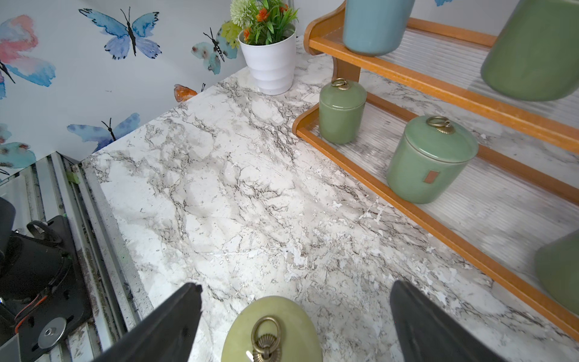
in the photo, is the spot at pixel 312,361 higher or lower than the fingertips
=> lower
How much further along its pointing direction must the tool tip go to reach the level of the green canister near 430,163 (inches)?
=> ~6.1 in
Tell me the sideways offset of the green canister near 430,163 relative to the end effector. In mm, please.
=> right 159 mm
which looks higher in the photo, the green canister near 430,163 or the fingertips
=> the green canister near 430,163
